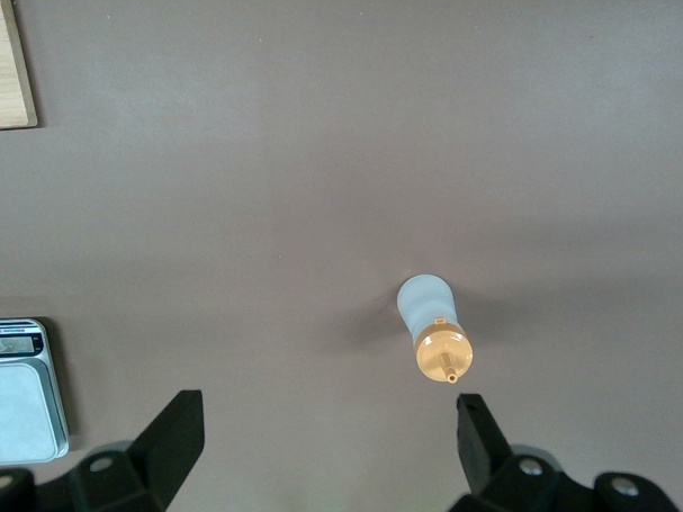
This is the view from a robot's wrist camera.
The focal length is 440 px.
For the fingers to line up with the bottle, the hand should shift 83 mm to the right.
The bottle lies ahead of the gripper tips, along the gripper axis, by 310 mm.
